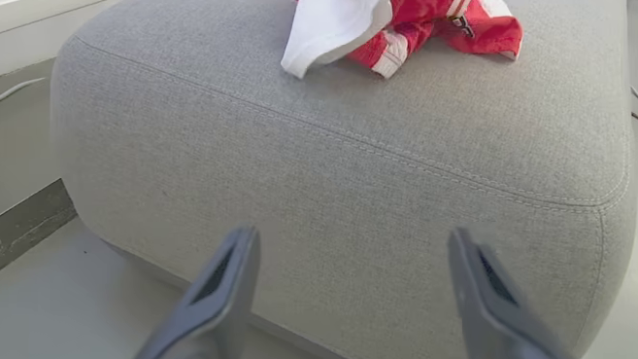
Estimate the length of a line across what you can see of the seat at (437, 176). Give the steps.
Physical span ≈ 52.0 cm
Edge pixels: (76, 209), (636, 158)
Span in the image = √((636 − 76)² + (209 − 158)²) = 562 px
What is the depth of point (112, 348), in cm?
53.3
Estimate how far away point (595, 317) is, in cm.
35.2
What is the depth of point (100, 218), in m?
0.480
